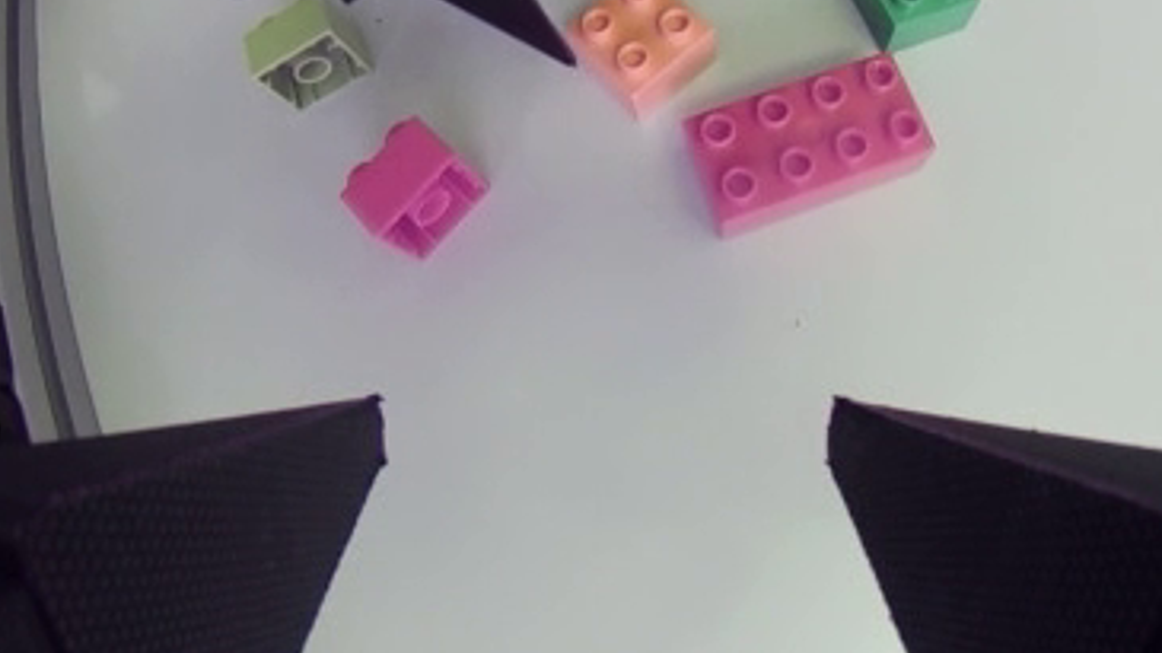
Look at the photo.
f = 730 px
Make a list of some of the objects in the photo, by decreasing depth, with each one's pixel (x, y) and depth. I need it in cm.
1. pink toy brick: [791, 148], 18.7 cm
2. pink toy brick: [412, 192], 18.7 cm

